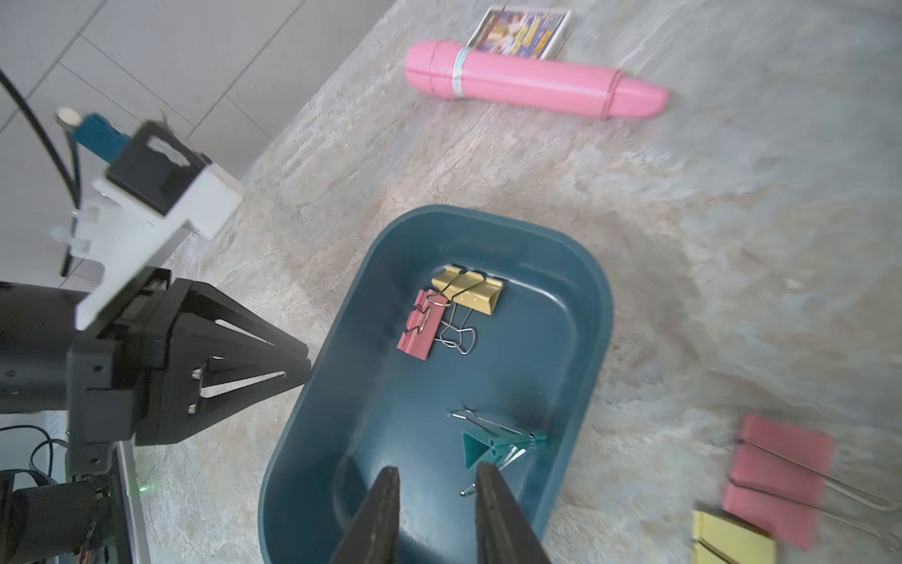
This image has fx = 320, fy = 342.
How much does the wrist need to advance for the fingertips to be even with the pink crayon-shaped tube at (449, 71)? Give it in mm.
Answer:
The approach-axis offset between the TCP and the pink crayon-shaped tube at (449, 71) is 292 mm.
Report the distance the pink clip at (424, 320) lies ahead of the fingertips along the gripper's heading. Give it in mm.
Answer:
Measured along the approach axis, the fingertips are short of the pink clip at (424, 320) by 157 mm.
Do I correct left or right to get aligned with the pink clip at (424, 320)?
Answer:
Measured against the claw, the pink clip at (424, 320) lies left.
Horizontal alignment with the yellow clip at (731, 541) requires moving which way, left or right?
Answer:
Relative to my fingers, the yellow clip at (731, 541) is on my right.
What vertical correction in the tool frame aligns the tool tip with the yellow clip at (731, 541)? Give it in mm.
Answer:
To line the gripper up with the yellow clip at (731, 541) in its own frame, it must move 81 mm down.
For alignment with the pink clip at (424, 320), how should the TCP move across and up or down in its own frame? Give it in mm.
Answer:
In the tool frame, pointing the fingers straight at the pink clip at (424, 320) calls for a shift of 12 mm left and 40 mm down.
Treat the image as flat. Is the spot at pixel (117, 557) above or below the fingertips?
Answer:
In the image, the spot at pixel (117, 557) is below the fingertips.
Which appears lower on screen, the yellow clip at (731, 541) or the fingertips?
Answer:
The yellow clip at (731, 541) is lower in the image.
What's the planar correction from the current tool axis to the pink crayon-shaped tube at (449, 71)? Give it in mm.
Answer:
In the gripper's own frame, pointing the fingers straight at the pink crayon-shaped tube at (449, 71) calls for a shift of 8 mm right and 133 mm up.
